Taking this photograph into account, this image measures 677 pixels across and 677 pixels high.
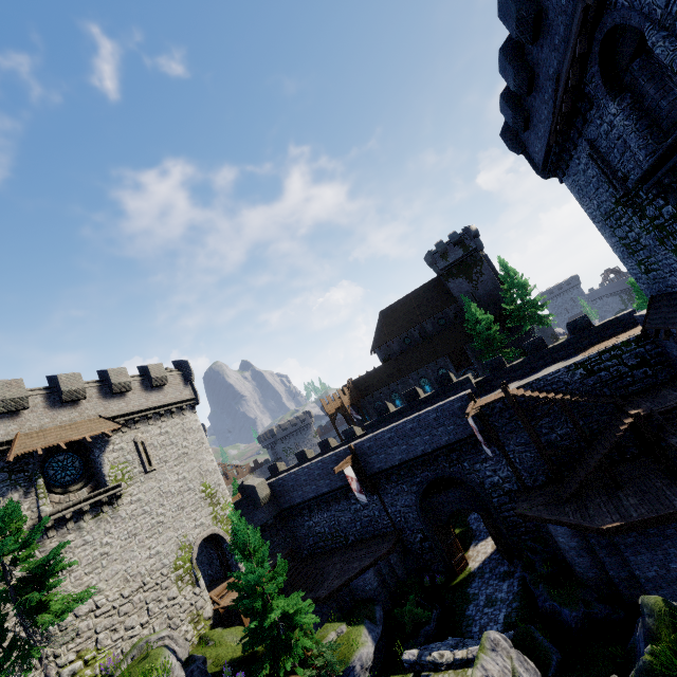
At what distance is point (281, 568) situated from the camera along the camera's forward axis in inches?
748

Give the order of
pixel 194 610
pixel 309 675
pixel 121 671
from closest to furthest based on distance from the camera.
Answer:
pixel 121 671 → pixel 309 675 → pixel 194 610

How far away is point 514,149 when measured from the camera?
19359 millimetres

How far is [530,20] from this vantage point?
1095cm

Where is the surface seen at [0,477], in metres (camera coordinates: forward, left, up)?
(17.66, 17.63, -7.26)

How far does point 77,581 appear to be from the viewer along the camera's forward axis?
18.0 meters

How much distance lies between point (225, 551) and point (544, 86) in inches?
1309

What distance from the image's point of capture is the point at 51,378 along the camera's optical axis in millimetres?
21531

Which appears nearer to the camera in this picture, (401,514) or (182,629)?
(182,629)

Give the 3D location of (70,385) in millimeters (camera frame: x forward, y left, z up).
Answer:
(21562, 17082, -2999)

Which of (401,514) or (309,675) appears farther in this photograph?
(401,514)

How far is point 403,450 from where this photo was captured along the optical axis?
80.8ft

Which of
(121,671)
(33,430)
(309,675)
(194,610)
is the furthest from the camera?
(194,610)

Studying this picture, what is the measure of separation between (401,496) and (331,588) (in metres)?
7.58

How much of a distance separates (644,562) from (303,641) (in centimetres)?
1617

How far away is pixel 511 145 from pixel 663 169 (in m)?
11.7

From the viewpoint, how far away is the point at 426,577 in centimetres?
2342

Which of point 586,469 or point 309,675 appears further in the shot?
point 586,469

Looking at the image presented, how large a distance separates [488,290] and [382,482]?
3315 centimetres

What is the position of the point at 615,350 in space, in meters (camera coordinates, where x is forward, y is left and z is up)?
(19.41, -15.86, -0.70)

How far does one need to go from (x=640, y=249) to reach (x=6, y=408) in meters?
32.5

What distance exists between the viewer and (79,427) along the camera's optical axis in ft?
68.8

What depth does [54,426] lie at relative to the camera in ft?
66.4
